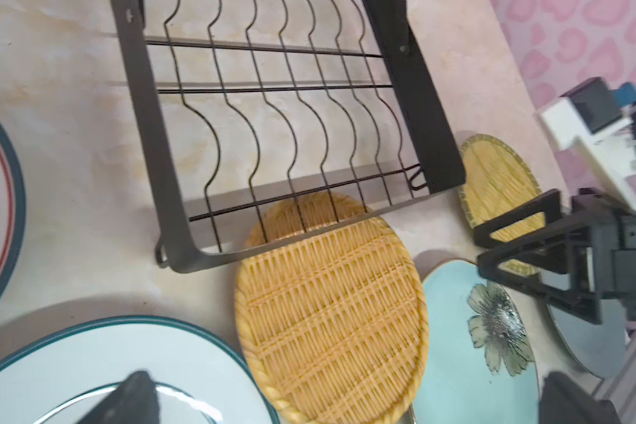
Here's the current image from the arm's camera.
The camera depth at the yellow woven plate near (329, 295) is 331 millimeters.
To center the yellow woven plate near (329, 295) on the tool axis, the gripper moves 8 millimeters left and 151 millimeters down.
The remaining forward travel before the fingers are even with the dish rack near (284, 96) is 313 millimeters.
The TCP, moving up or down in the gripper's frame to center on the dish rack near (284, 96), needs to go 33 millimeters down.
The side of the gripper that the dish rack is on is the left.
